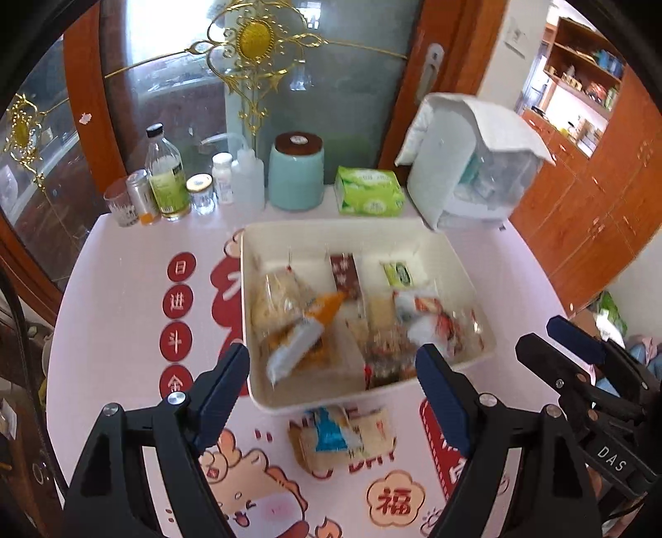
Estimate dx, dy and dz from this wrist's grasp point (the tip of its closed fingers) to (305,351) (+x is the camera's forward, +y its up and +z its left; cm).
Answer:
(11.5, -3.6, 2.3)

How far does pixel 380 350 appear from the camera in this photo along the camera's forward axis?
0.940ft

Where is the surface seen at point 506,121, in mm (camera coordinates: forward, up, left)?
(298, 278, -310)

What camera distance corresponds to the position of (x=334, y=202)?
1.675ft

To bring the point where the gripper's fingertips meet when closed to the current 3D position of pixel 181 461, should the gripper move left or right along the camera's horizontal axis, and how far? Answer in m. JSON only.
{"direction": "left", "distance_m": 0.038}

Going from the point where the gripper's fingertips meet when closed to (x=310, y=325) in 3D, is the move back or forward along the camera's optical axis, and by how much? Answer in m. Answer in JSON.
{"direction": "forward", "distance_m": 0.119}

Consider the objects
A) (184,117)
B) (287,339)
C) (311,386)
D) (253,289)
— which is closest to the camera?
(287,339)

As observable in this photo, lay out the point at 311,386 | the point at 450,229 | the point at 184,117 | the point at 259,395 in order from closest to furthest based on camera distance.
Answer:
the point at 259,395
the point at 311,386
the point at 184,117
the point at 450,229

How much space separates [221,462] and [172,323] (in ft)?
0.682

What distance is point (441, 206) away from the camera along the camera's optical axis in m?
0.437

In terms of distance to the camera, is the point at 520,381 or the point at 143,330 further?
the point at 520,381

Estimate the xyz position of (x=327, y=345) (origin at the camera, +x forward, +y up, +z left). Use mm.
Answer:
(273, -71, 2)

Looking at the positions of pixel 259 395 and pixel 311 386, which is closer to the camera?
pixel 259 395

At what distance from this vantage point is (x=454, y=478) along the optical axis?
243mm

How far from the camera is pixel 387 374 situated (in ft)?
0.874

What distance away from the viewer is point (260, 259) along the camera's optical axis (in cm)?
38.3

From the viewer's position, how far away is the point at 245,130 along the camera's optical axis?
423 millimetres

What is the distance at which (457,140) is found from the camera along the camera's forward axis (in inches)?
13.79

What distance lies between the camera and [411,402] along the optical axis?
1.011 ft

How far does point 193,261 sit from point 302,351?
0.882ft

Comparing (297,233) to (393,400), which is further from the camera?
(297,233)

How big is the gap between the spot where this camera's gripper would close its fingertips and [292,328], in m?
0.133

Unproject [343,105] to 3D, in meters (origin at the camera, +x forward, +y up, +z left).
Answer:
(0.427, 0.355, -0.028)

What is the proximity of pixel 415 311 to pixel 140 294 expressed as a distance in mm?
417

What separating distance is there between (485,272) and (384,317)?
0.296 metres

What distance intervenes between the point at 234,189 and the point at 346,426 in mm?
413

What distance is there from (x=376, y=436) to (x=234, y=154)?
0.549 m
